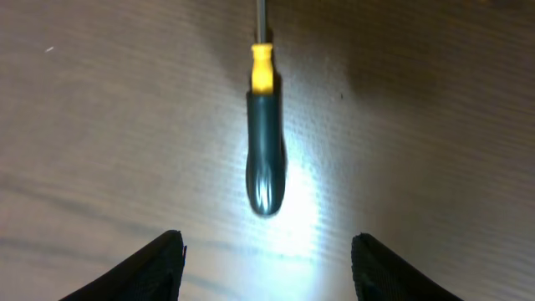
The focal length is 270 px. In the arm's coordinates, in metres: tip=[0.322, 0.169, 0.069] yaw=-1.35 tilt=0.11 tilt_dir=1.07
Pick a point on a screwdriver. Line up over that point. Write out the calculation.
Screwdriver: pixel (266, 160)
Going straight down, the gripper lands at: (277, 164)
Gap right in the image ≈ -0.007 m
Gap up in the image ≈ 0.003 m
Image right, in the arm's axes = (cos(yaw), sin(yaw)) = (cos(-1.35), sin(-1.35)) = (0.219, -0.976)
Image up, in the arm's axes = (-sin(yaw), cos(yaw)) = (0.976, 0.219)
Move = gap right × image right + gap up × image up = -0.007 × (0.219, -0.976) + 0.003 × (0.976, 0.219) = (0.001, 0.007) m
Goal = tip + move = (0.322, 0.169) + (0.001, 0.007) = (0.323, 0.176) m
Distance to move = √(0.001² + 0.007²) = 0.007 m
Lined up to begin with (within 0.02 m)? 0.007 < 0.02, so yes
